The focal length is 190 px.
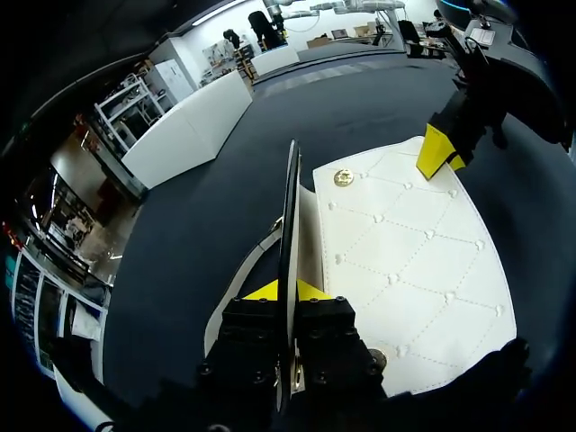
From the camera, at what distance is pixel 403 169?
5.70 inches

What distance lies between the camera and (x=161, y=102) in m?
2.977

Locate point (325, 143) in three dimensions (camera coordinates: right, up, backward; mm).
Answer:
(62, 116, -294)

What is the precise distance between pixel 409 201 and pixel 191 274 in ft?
0.871

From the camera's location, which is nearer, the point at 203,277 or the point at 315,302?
the point at 315,302

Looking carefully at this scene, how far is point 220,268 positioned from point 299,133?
276mm

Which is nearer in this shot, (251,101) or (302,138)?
(302,138)

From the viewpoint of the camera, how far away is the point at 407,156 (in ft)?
0.492

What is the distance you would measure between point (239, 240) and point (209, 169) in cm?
23.4

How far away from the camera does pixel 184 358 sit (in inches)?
6.04

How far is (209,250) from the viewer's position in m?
0.243

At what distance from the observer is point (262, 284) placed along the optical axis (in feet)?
0.612

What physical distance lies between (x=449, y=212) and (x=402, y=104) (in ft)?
1.085

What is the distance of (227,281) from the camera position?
0.203m

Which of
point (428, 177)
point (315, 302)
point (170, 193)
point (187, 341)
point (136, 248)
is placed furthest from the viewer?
point (170, 193)

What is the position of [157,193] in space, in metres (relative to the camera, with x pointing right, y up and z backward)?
(-0.367, 0.058, -0.447)

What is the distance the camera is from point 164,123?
0.331m

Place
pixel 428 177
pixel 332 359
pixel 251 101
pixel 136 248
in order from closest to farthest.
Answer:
1. pixel 332 359
2. pixel 428 177
3. pixel 136 248
4. pixel 251 101

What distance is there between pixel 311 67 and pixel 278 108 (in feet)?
2.216

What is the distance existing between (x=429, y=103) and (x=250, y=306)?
0.480m

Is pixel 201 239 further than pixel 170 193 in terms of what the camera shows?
No

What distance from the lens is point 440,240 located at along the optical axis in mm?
97

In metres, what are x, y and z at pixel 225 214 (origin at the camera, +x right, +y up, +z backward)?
(-0.093, 0.000, -0.274)
